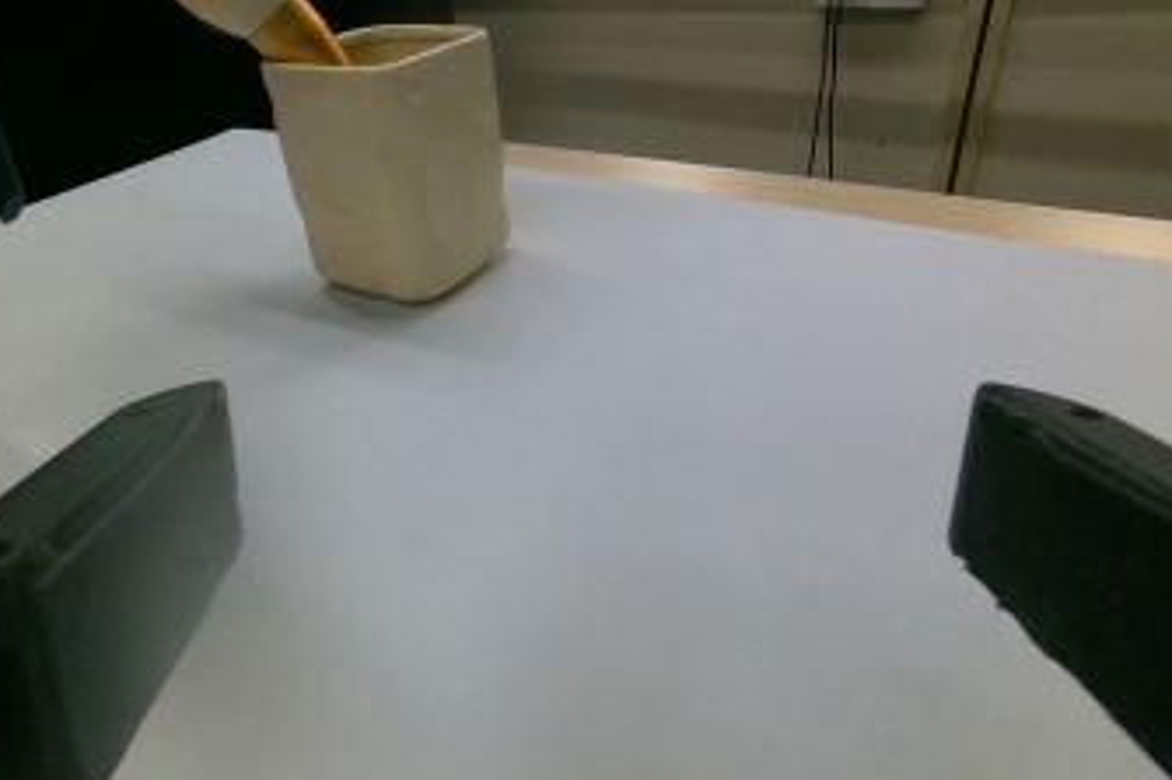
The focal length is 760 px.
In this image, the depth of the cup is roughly 30.1 centimeters.
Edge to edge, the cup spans 9.5 centimeters.
